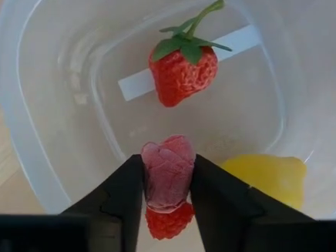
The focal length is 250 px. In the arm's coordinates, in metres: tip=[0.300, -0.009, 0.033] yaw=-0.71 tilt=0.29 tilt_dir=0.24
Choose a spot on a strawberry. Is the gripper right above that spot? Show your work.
Strawberry: at (184, 71)
Where the gripper would land: (159, 164)
Error right in the image ≈ 0.013 m
Error up in the image ≈ 0.042 m
Image right, in the arm's axes = (cos(yaw), sin(yaw)) = (cos(-0.71), sin(-0.71)) = (0.758, -0.652)
Image up, in the arm's axes = (-sin(yaw), cos(yaw)) = (0.652, 0.758)
Move = error right × image right + error up × image up = 0.013 × (0.758, -0.652) + 0.042 × (0.652, 0.758) = (0.037, 0.023) m
New position = tip + move = (0.300, -0.009) + (0.037, 0.023) = (0.337, 0.014) m
Length of the move = √(0.037² + 0.023²) = 0.044 m
Lined up (within 0.02 m)? 0.044 ≥ 0.02, so no
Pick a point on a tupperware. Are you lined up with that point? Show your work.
Tupperware: at (19, 134)
Where the gripper would land: (159, 164)
Error right in the image ≈ -0.070 m
Error up in the image ≈ 0.008 m
Image right, in the arm's axes = (cos(yaw), sin(yaw)) = (cos(-0.71), sin(-0.71)) = (0.758, -0.652)
Image up, in the arm's axes = (-sin(yaw), cos(yaw)) = (0.652, 0.758)
Move = error right × image right + error up × image up = -0.070 × (0.758, -0.652) + 0.008 × (0.652, 0.758) = (-0.048, 0.052) m
New position = tip + move = (0.300, -0.009) + (-0.048, 0.052) = (0.252, 0.043) m
Length of the move = √((-0.048)² + 0.052²) = 0.071 m
Lined up (within 0.02 m)? 0.071 ≥ 0.02, so no
